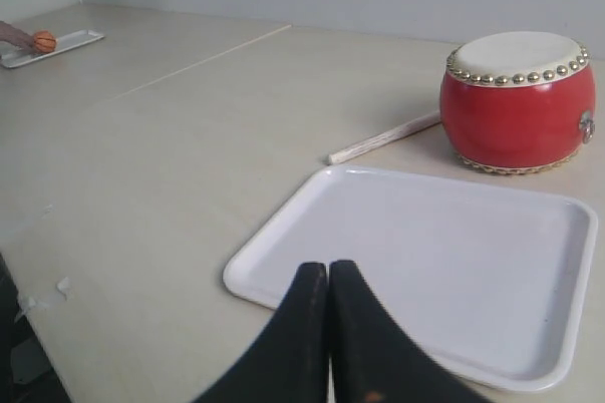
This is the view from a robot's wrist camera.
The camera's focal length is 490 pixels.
The approach depth from the fingertips to the drum seen at (518, 94) is about 31.8 cm.
The sideways correction needed to align the end effector with the tray seen at (478, 268) is 12.3 cm to the right.
To line up with the drum seen at (518, 94), the gripper must shift right.
Only counting the approach direction, the tray seen at (478, 268) is forward of the fingertip plane by 22.7 cm.
